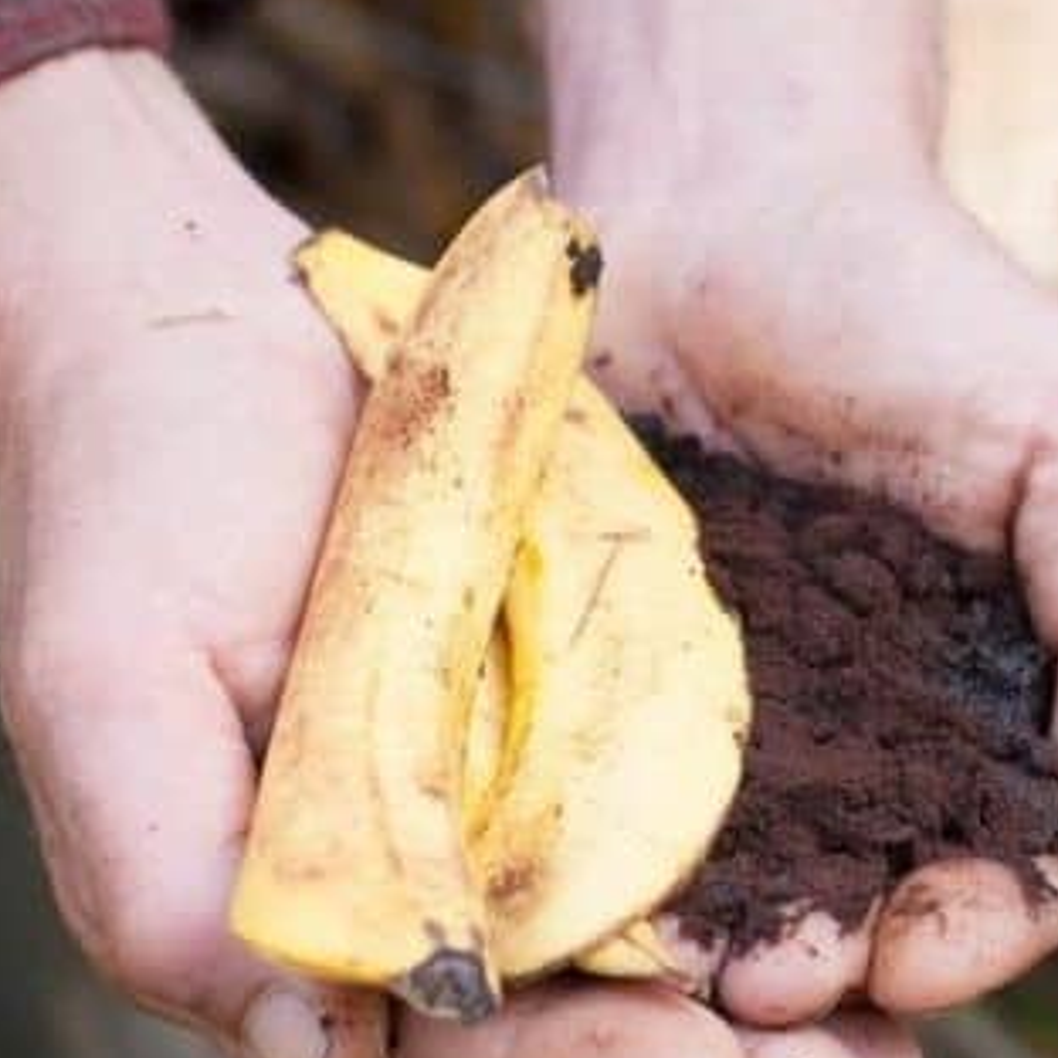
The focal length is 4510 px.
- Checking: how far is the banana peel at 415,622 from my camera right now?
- The depth is 79.2cm.
